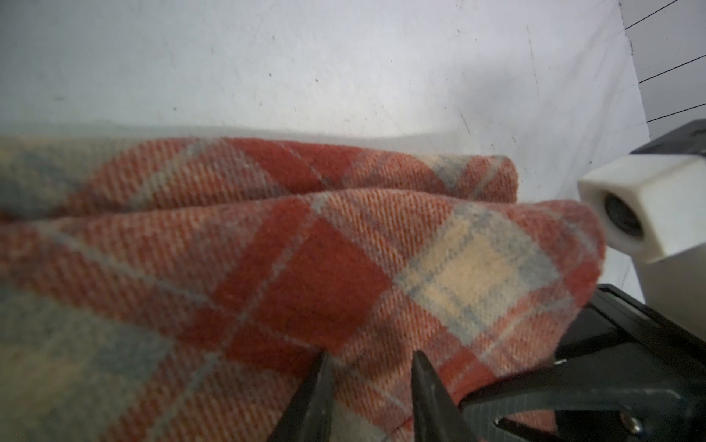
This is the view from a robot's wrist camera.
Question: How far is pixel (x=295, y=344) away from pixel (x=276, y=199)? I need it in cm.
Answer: 4.6 centimetres.

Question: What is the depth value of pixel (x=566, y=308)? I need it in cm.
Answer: 10.7 centimetres.

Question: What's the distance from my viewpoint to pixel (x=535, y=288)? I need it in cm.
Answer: 10.4 centimetres.

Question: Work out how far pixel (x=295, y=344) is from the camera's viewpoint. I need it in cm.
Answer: 8.3 centimetres.

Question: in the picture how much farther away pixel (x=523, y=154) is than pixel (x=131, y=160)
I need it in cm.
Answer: 11.4 centimetres.

